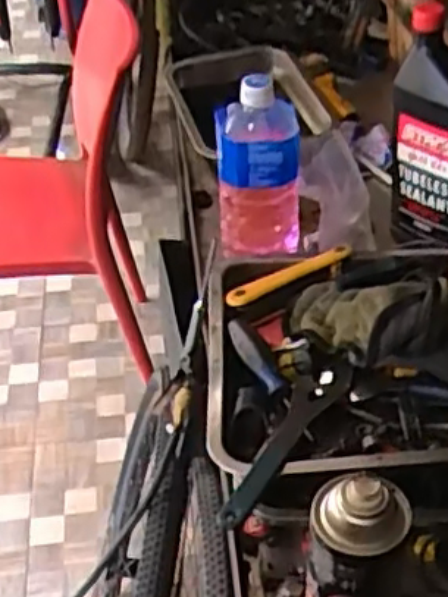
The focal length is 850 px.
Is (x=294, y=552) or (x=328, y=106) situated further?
(x=328, y=106)

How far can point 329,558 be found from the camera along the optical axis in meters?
0.519

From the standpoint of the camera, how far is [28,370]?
204.3 centimetres

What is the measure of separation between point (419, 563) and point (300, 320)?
0.796 ft

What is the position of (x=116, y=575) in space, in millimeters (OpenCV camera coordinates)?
(-164, 421, 1272)

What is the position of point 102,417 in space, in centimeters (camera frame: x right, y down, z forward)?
(-27.6, 27.2, 194.9)

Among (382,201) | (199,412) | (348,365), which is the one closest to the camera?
(348,365)

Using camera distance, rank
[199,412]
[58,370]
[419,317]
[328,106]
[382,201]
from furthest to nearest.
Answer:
[58,370] → [328,106] → [382,201] → [199,412] → [419,317]

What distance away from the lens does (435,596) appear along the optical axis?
0.637 m

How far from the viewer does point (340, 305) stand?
0.716m

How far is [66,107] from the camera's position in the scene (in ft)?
9.180

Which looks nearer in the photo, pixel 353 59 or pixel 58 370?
pixel 353 59

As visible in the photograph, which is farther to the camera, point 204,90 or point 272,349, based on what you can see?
point 204,90

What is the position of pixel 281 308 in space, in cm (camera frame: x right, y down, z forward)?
(5.3, 1.0, 79.2)

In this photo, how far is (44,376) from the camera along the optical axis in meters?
2.025

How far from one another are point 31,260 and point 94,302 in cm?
48.6

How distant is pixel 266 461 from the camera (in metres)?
0.621

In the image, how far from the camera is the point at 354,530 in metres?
0.505

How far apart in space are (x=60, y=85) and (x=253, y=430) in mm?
2370

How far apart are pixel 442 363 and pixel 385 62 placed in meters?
0.775

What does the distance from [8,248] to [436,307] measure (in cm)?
114.7

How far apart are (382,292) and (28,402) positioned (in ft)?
4.812

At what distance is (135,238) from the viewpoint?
96.62 inches
